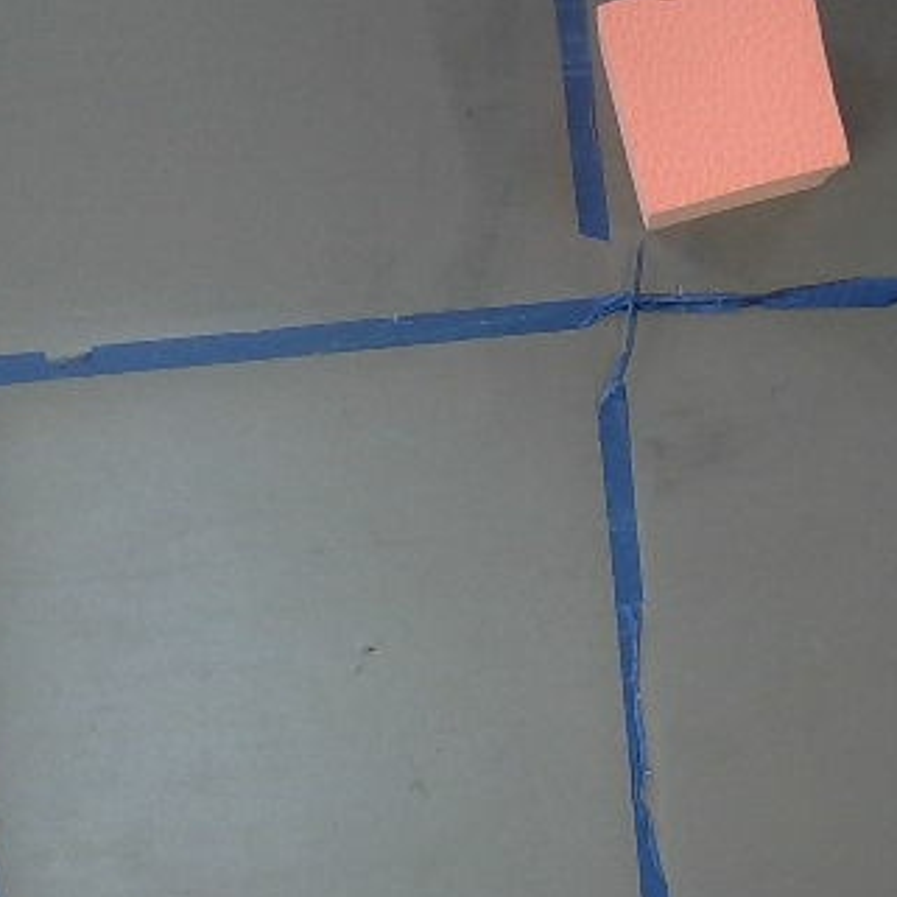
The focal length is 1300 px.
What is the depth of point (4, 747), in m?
0.461
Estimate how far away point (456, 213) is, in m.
0.426
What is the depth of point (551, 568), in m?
0.449
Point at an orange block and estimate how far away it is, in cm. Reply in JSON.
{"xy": [713, 57], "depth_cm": 35.9}
